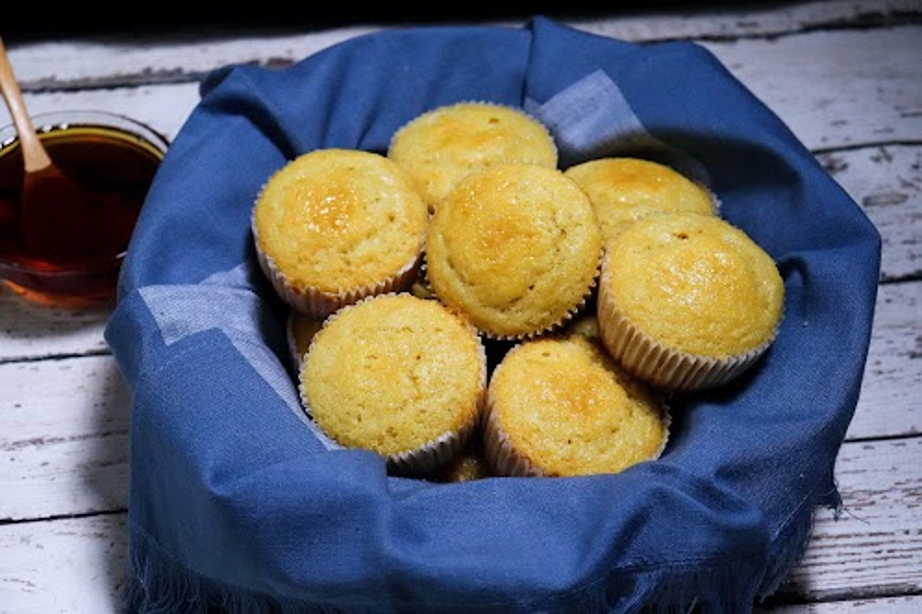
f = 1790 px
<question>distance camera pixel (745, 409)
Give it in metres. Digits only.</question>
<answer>0.670</answer>
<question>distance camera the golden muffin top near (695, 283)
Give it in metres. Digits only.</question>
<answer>0.678</answer>
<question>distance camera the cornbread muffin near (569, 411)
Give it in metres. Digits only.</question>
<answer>0.668</answer>
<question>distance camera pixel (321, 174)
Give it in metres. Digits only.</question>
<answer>0.714</answer>
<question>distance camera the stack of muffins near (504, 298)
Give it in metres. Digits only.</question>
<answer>0.686</answer>
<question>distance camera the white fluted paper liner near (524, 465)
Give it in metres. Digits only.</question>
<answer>0.663</answer>
